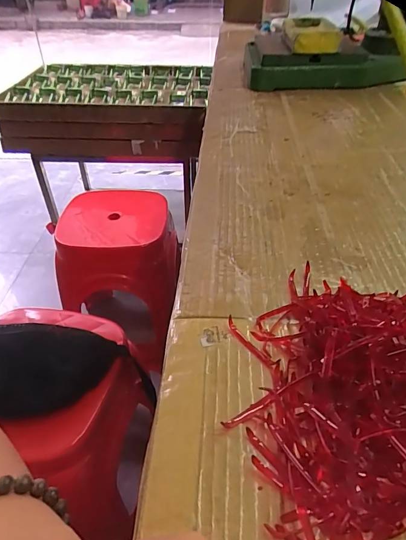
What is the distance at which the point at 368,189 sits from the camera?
0.366m

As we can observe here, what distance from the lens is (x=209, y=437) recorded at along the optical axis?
0.609 feet

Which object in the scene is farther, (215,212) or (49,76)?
(49,76)

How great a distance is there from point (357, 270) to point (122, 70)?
1163 mm

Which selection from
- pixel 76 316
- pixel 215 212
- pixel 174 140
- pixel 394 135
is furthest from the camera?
pixel 174 140

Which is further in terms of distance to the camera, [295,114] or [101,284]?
[101,284]

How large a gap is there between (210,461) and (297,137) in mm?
402

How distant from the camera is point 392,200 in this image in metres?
0.355

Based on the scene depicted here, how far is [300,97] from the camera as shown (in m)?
0.577

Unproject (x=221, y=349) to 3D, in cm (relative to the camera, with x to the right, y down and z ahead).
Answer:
(1.1, 4.9, 22.7)

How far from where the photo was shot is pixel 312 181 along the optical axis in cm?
38.0

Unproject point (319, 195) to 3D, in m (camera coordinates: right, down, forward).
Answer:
(0.112, -0.071, 0.360)

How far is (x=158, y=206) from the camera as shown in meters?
0.928

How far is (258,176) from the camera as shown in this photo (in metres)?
0.387

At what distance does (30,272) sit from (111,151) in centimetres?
62.7

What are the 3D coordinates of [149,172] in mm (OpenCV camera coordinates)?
(-279, -506, 1951)

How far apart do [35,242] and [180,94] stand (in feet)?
2.940

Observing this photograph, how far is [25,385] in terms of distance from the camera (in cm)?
52.1

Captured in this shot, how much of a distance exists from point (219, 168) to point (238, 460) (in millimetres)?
316

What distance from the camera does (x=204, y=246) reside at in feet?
1.014

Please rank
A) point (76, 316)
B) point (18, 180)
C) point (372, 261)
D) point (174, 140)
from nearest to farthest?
point (372, 261)
point (76, 316)
point (174, 140)
point (18, 180)

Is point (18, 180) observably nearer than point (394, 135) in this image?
No

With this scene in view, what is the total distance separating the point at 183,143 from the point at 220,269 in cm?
81.0
